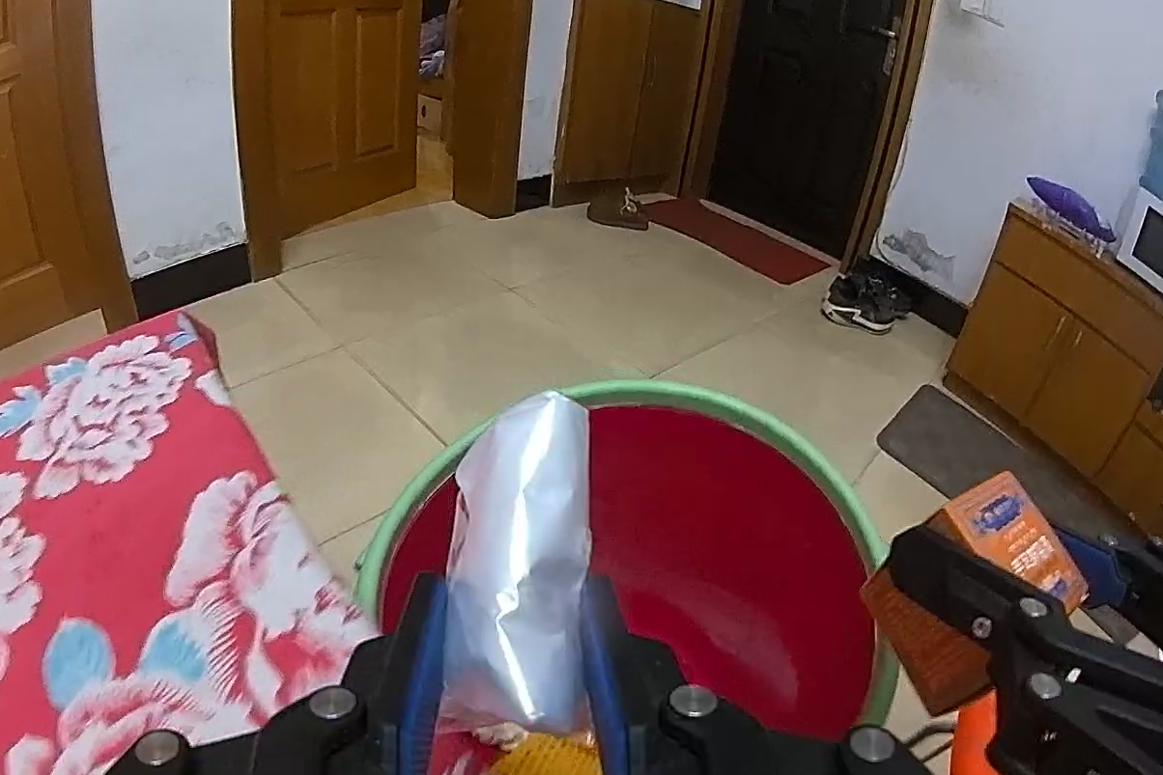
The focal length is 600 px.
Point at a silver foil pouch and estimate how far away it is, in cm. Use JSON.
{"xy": [526, 564], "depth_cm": 10.6}
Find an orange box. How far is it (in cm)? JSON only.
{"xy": [1009, 530], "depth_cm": 11.6}
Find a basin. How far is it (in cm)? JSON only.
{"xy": [871, 551], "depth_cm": 23.8}
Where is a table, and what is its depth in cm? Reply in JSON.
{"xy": [43, 573], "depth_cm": 18.2}
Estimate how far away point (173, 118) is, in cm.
110.9
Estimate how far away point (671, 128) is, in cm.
220.1
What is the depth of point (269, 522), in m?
0.219
